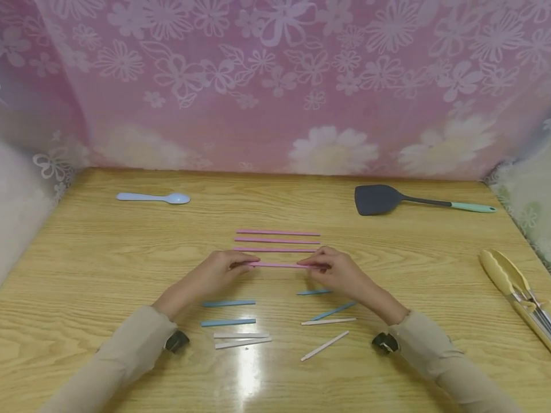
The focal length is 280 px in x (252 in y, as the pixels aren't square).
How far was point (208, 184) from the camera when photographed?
653 millimetres

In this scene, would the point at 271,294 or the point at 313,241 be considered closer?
the point at 271,294

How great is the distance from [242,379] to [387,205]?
1.522 ft

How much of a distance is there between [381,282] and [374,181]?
291mm

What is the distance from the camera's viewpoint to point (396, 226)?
23.13 inches

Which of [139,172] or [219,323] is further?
[139,172]

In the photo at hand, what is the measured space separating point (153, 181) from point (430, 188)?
0.665 m

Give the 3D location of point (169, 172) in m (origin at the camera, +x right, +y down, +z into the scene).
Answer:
(-0.262, -0.094, 0.679)

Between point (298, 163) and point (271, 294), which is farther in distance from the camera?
point (298, 163)

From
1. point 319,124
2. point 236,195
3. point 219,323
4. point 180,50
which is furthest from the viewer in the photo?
point 236,195

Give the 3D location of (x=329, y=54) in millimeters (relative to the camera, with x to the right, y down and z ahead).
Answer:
(77, -242, 397)

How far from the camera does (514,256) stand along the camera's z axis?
1.835 ft

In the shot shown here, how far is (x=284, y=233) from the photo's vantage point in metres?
0.563

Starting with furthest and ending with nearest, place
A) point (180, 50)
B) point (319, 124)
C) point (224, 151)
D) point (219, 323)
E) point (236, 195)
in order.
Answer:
point (236, 195)
point (224, 151)
point (319, 124)
point (219, 323)
point (180, 50)

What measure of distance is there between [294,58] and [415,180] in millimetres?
471

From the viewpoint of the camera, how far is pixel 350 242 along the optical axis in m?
0.555

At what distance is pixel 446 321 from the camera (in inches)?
18.39

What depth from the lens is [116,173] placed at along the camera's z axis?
664mm

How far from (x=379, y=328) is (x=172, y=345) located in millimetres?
322

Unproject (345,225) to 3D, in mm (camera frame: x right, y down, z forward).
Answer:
(149, 45, 585)

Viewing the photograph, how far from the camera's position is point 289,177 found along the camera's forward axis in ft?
2.234

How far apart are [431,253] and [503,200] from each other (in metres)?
0.274

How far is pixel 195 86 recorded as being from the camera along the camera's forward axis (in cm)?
43.5
